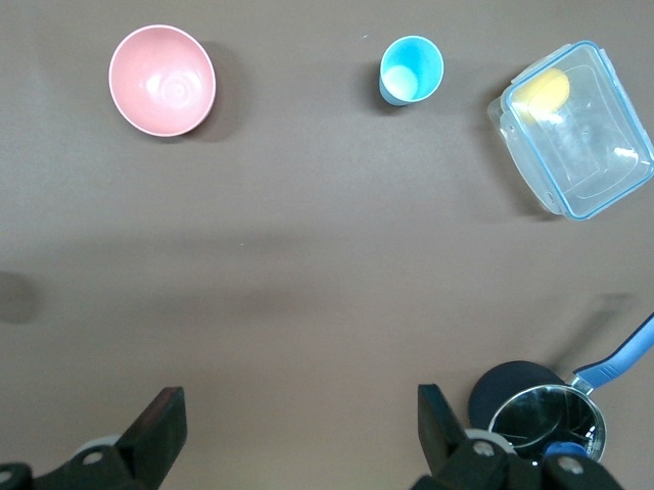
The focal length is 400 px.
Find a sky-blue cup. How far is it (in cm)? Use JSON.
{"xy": [412, 61], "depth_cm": 52.8}
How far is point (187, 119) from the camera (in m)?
0.54
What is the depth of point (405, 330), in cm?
61.2
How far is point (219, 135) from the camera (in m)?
0.56
